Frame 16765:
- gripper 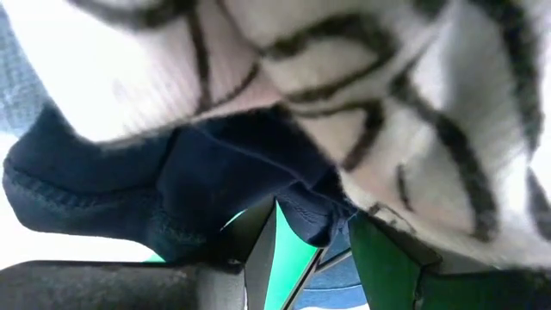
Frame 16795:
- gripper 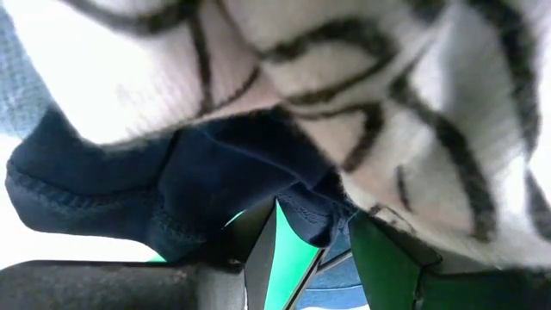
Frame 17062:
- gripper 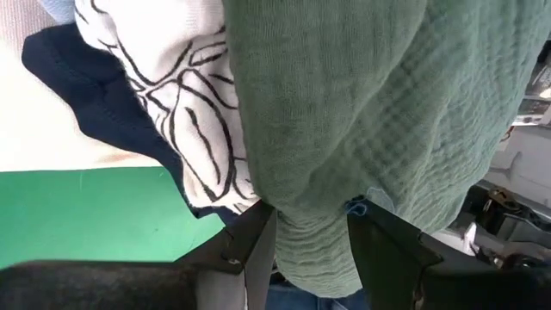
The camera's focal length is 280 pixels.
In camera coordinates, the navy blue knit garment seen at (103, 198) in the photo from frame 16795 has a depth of 6.3 cm.
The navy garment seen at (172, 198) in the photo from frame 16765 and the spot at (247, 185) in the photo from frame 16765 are 1.8 cm apart.
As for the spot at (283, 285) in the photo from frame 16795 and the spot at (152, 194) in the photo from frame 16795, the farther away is the spot at (283, 285) in the photo from frame 16795.
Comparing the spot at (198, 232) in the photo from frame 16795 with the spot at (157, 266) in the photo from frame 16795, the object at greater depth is the spot at (198, 232) in the photo from frame 16795.
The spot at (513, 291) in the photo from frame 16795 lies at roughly 3.6 cm from the camera.
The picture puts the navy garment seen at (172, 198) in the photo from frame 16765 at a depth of 6.5 cm.
